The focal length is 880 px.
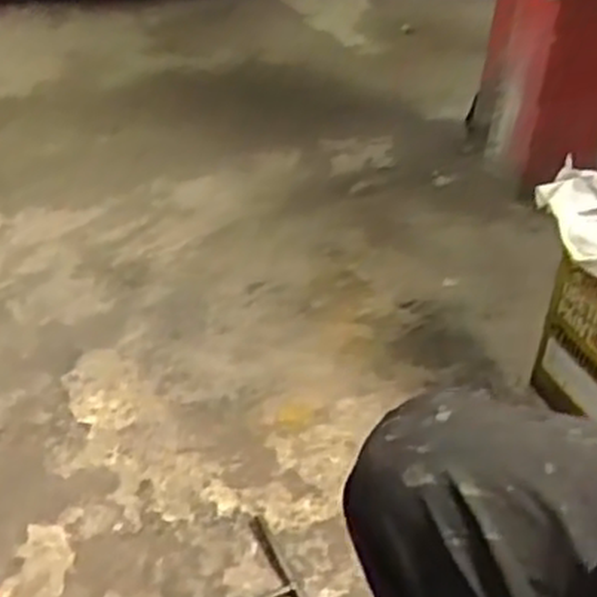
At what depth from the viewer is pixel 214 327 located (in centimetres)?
113.0

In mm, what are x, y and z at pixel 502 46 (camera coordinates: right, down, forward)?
(299, -368, 1267)

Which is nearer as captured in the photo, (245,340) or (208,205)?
(245,340)

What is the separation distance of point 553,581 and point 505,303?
68.6cm

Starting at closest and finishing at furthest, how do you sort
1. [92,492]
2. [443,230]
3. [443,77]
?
[92,492] < [443,230] < [443,77]

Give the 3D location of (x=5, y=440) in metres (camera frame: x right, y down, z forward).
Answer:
(-0.332, 0.160, 1.010)

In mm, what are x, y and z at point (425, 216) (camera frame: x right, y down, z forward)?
(187, -121, 1287)

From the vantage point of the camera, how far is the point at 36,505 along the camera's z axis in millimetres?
943

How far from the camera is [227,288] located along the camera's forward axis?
1.175 metres

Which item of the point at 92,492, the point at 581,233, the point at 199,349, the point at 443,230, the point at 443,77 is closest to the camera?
the point at 581,233

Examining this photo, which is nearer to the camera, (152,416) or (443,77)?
(152,416)

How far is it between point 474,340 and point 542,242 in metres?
0.229

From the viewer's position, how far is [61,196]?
4.604 ft

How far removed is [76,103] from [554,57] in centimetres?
93.5

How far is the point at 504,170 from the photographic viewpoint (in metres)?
1.298

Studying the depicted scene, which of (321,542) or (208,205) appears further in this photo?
(208,205)

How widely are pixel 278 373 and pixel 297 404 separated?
0.051m

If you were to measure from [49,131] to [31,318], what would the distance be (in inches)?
20.71

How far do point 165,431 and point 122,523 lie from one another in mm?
125

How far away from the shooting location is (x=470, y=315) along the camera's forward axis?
3.723 feet

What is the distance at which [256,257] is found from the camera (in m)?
1.213

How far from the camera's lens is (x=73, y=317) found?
3.792 feet

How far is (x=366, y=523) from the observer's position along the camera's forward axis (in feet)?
1.770
